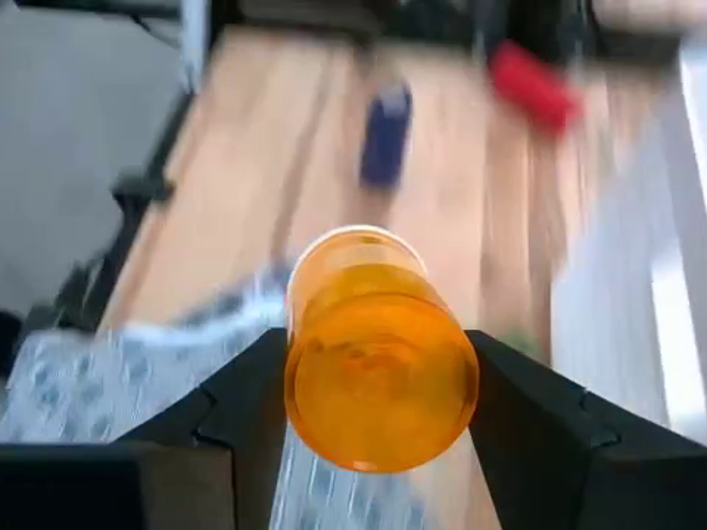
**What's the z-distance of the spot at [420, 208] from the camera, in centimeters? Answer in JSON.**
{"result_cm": 47.1}

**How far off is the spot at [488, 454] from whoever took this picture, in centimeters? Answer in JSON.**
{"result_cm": 8.9}

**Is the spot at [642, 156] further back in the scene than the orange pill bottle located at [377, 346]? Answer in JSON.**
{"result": true}

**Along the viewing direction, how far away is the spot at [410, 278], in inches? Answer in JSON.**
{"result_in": 4.0}

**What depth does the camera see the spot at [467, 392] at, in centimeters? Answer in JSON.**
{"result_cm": 9.3}

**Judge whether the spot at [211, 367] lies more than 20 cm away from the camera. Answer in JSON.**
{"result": true}

